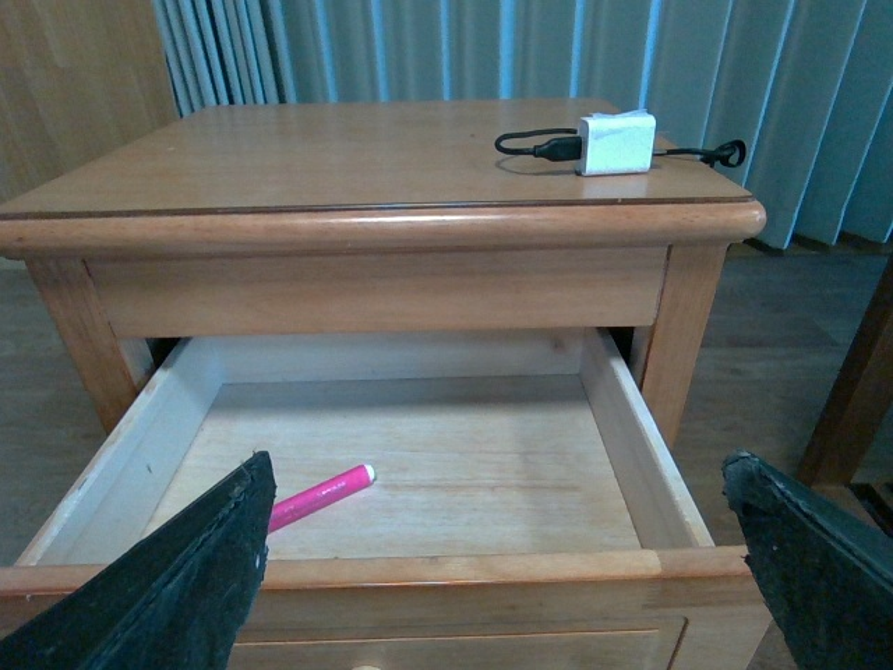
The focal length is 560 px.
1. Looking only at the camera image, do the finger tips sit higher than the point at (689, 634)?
Yes.
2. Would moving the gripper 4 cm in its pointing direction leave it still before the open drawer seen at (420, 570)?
Yes.
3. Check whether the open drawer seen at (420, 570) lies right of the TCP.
No.
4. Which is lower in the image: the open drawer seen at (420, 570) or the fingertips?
The open drawer seen at (420, 570).
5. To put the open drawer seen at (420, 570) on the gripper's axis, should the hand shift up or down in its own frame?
Down.
